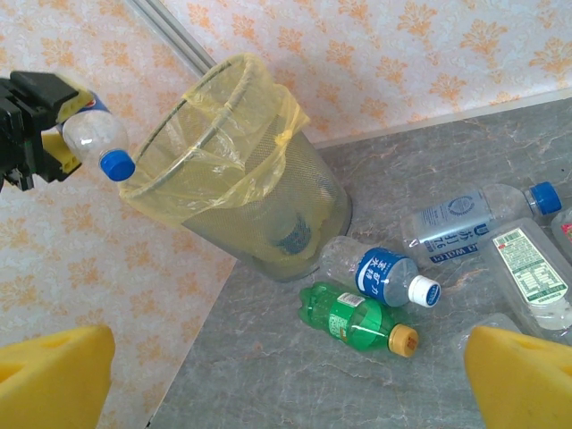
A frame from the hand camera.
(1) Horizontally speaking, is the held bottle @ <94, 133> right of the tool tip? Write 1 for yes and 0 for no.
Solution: 0
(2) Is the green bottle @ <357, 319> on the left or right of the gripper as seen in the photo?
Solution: right
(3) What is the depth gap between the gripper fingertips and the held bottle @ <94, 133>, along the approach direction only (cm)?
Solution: ~28.8 cm
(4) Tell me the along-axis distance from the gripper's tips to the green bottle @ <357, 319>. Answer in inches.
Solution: ~9.0 in
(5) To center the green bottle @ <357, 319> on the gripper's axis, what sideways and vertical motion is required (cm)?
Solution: 7.6 cm right / 20.6 cm down
